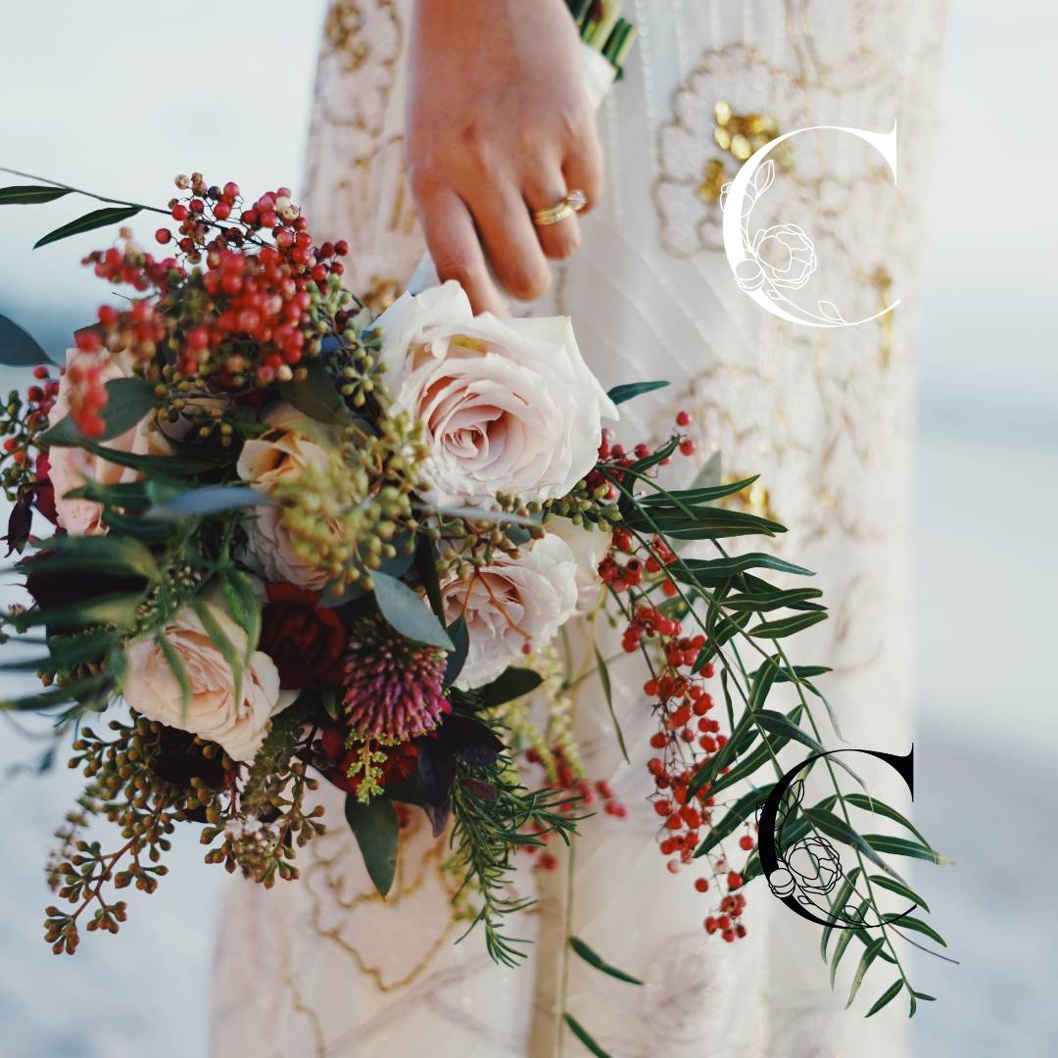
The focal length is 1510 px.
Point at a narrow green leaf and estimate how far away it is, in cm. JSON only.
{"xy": [700, 521], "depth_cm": 59.4}
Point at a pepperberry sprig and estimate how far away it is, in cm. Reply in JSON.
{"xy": [690, 699], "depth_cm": 61.3}
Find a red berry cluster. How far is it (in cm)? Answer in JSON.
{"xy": [673, 696], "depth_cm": 60.6}
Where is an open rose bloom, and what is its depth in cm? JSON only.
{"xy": [493, 398], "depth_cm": 53.8}
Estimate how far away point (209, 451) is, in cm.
54.6
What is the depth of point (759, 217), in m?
0.746
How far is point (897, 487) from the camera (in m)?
0.828
